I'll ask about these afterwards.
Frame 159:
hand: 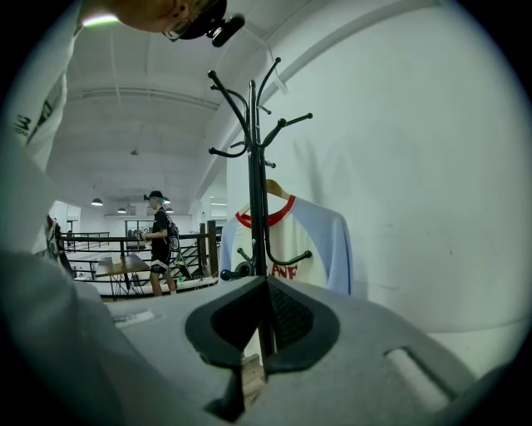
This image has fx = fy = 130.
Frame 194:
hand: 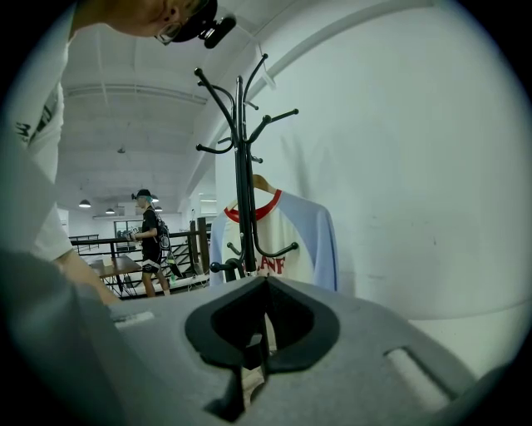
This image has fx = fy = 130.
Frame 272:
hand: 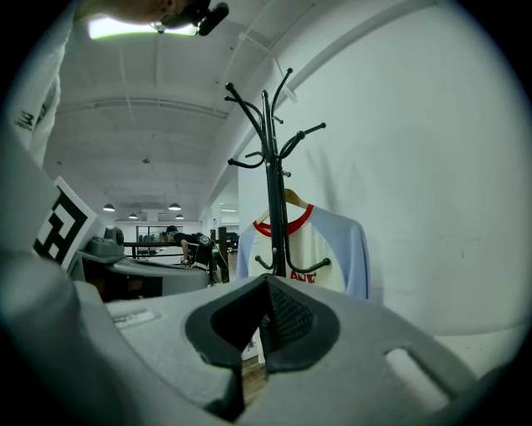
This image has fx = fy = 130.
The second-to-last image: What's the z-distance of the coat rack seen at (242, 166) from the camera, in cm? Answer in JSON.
{"estimate_cm": 36}
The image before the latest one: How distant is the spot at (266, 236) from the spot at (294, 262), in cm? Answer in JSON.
{"estimate_cm": 12}
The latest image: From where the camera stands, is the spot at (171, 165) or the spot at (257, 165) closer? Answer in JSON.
{"estimate": "spot at (257, 165)"}
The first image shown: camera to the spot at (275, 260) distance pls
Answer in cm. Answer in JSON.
{"estimate_cm": 33}
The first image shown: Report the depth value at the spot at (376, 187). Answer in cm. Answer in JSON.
{"estimate_cm": 34}
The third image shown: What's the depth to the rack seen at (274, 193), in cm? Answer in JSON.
{"estimate_cm": 36}
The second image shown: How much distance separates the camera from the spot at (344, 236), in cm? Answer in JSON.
{"estimate_cm": 42}
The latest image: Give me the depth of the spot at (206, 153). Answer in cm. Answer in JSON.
{"estimate_cm": 347}
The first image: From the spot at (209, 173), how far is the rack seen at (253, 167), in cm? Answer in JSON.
{"estimate_cm": 236}
